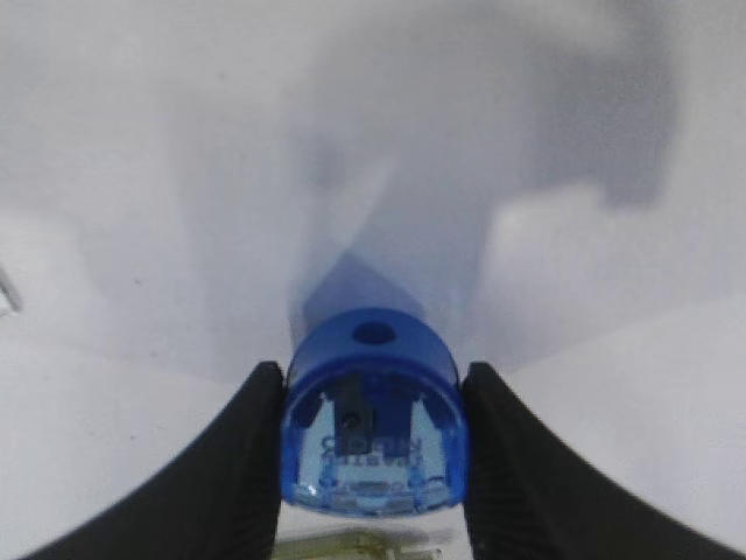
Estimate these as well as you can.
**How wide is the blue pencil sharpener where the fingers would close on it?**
3.1 centimeters

